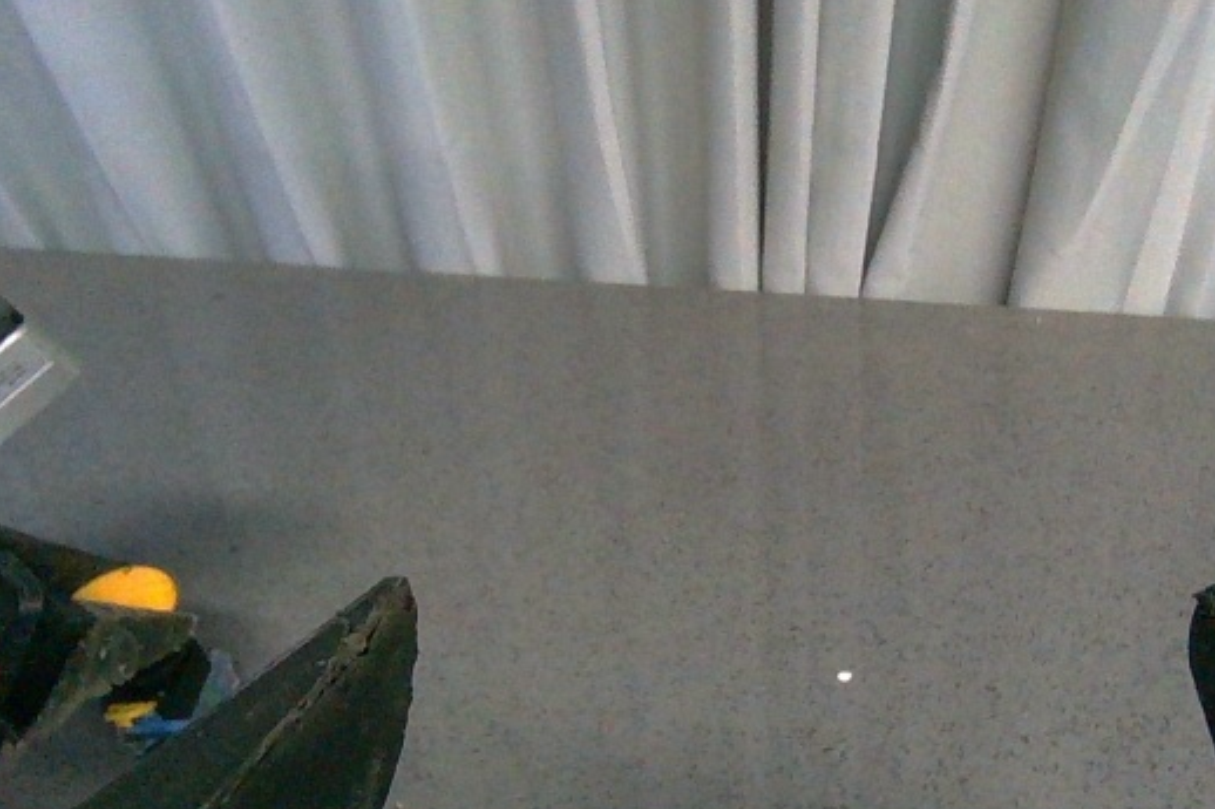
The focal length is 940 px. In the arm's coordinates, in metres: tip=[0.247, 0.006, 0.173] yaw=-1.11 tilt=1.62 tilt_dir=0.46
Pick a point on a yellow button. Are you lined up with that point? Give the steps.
Yellow button: pixel (130, 587)
Spot straight below the gripper: below the image
Offset right in the image: about -0.233 m
Offset up in the image: about 0.193 m
Image right, in the arm's axes = (cos(yaw), sin(yaw)) = (cos(-1.11), sin(-1.11)) = (0.445, -0.896)
Image up, in the arm's axes = (-sin(yaw), cos(yaw)) = (0.896, 0.445)
Move = offset right * image right + offset up * image up = -0.233 * (0.445, -0.896) + 0.193 * (0.896, 0.445) = (0.069, 0.295) m
Target = tip + move = (0.247, 0.006) + (0.069, 0.295) = (0.316, 0.301) m
Length of the move = sqrt(0.069^2 + 0.295^2) = 0.303 m
Lined up (within 0.02 m)? 0.303 >= 0.02, so no
